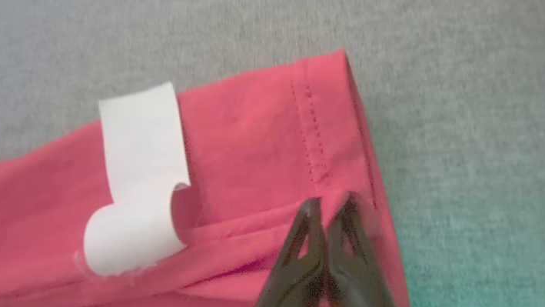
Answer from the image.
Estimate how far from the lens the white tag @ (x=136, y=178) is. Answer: 12.3 centimetres, roughly.
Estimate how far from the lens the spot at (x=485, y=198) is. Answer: 10.6 centimetres, roughly.
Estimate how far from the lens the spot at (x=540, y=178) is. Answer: 10.3 centimetres, roughly.
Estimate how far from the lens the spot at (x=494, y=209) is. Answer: 10.4 centimetres, roughly.
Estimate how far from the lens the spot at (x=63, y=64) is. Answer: 19.2 centimetres, roughly.
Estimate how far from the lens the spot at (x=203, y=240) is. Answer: 11.5 centimetres, roughly.
